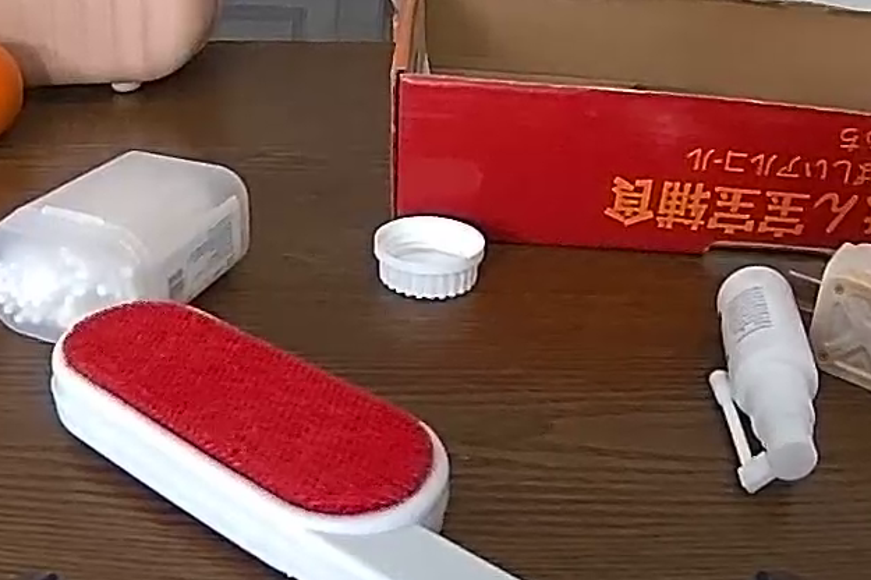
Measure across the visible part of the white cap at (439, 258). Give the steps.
Actual span ≈ 3.9 cm
Endpoints: (376, 258), (482, 258)
Span in the image = 482 - 376 = 106 px
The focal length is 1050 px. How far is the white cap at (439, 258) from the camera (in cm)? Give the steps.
Depth = focal length * actual span / span in the image = 1050 * 3.9 / 106 = 38.6 cm
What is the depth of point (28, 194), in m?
0.459
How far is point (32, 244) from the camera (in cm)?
33.5
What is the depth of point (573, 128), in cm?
39.5
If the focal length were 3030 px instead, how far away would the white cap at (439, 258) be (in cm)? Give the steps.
Depth = focal length * actual span / span in the image = 3030 * 3.9 / 106 = 111.5 cm
